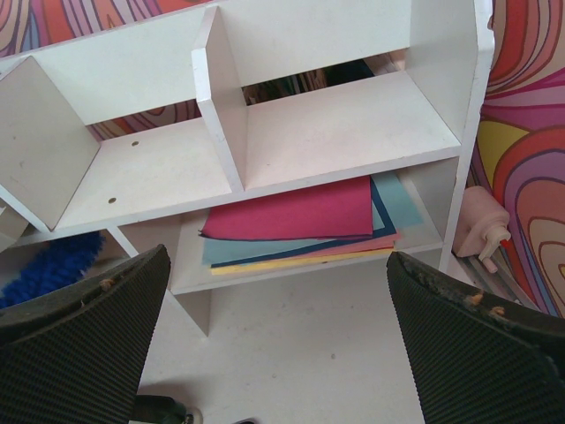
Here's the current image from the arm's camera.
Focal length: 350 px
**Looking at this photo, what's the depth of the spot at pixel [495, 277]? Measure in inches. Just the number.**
19.2

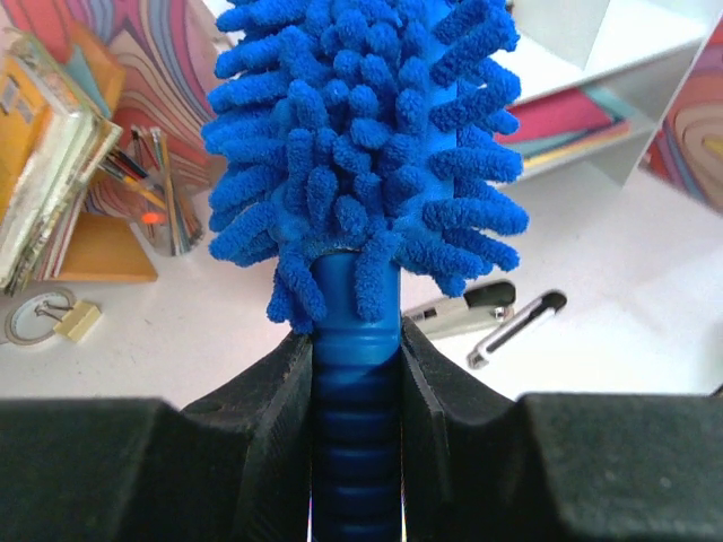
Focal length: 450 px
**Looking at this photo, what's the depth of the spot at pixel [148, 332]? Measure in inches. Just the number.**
23.6

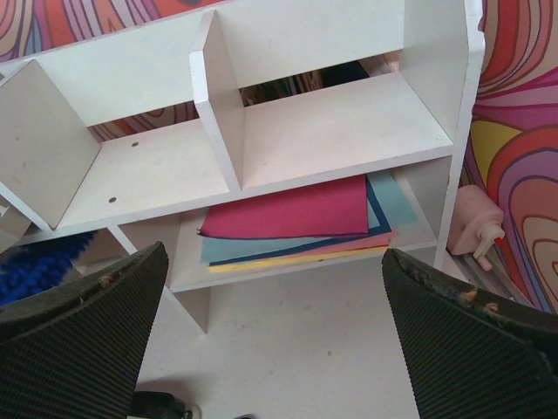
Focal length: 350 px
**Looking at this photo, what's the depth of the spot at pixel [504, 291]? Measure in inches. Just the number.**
18.8

